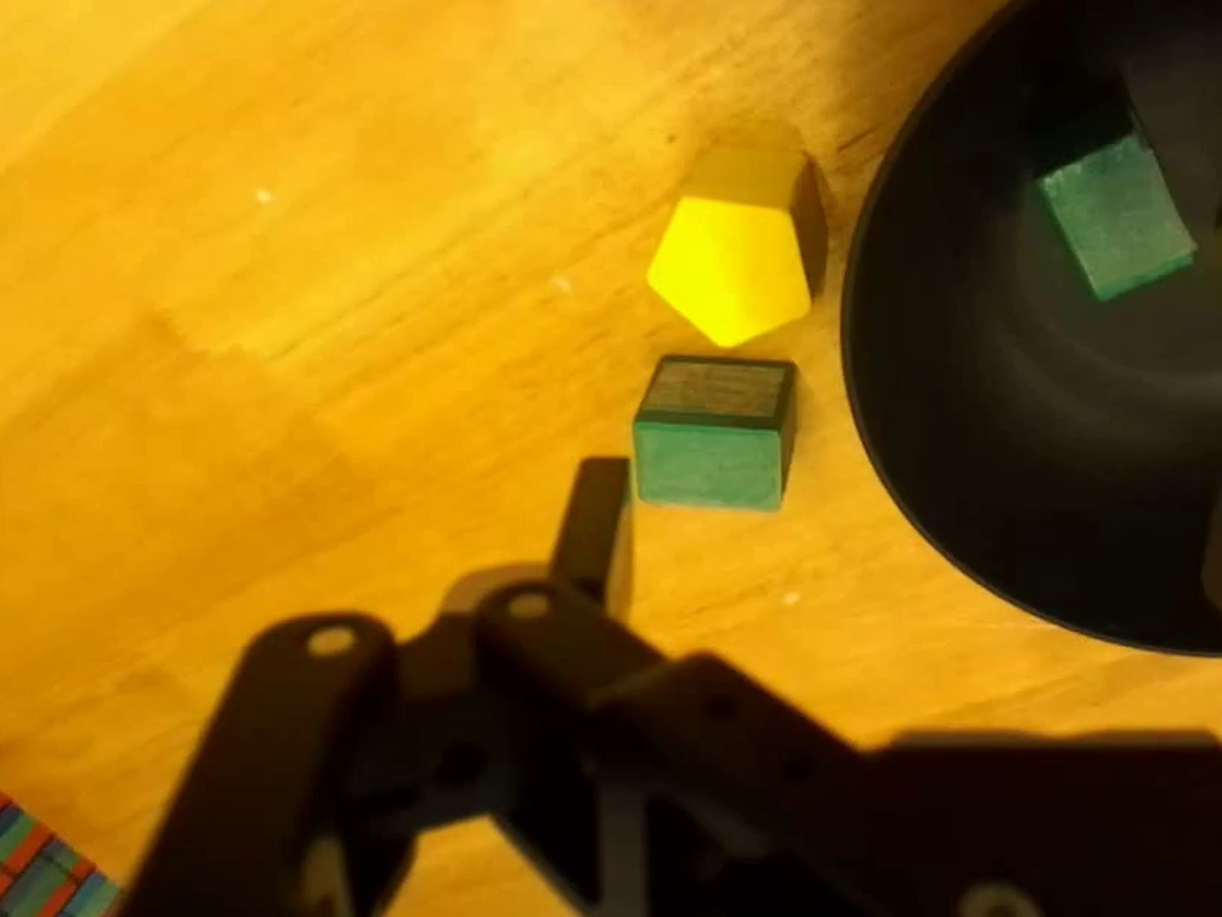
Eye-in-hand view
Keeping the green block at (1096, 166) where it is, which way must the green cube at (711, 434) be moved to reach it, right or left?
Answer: right
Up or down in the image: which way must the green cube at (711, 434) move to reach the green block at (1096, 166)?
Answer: up
